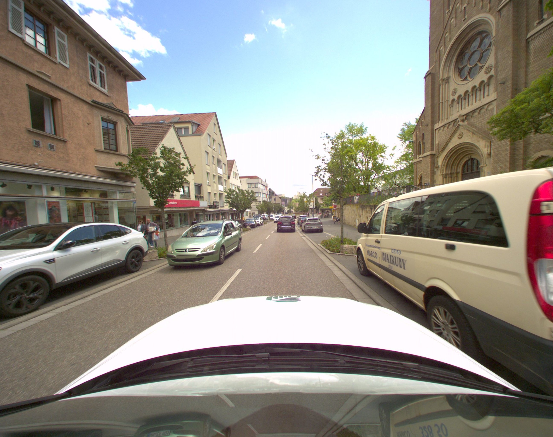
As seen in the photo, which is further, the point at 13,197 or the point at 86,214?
the point at 86,214

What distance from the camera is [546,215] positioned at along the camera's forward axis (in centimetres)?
138

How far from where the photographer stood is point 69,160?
8939mm

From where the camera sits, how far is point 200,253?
6.71 m

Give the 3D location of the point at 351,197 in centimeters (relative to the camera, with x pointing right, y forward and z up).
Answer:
(903, 2634, 244)

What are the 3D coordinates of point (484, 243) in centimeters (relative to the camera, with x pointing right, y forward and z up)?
(169, 171, -22)

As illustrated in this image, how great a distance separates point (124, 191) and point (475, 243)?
1491 cm

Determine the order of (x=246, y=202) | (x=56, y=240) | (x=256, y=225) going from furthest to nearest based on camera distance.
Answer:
1. (x=256, y=225)
2. (x=246, y=202)
3. (x=56, y=240)

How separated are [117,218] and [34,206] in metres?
3.81

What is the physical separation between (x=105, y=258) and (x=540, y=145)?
2140 cm

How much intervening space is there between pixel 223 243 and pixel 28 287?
4.44 meters

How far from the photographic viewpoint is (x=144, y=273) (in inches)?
250

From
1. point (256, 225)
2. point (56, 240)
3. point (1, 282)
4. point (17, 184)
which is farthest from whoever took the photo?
point (256, 225)

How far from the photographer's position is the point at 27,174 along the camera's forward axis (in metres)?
7.43

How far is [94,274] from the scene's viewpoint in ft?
16.0

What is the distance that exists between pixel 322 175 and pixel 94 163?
11186 millimetres

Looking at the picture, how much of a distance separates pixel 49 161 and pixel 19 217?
89.7 inches

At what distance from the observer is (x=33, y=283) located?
13.0ft

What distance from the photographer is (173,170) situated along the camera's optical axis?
8844 millimetres

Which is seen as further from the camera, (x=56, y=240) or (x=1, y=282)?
(x=56, y=240)

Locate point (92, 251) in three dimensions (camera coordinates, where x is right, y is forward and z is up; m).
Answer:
(-4.45, 4.89, -0.81)

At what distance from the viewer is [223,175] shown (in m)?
35.6
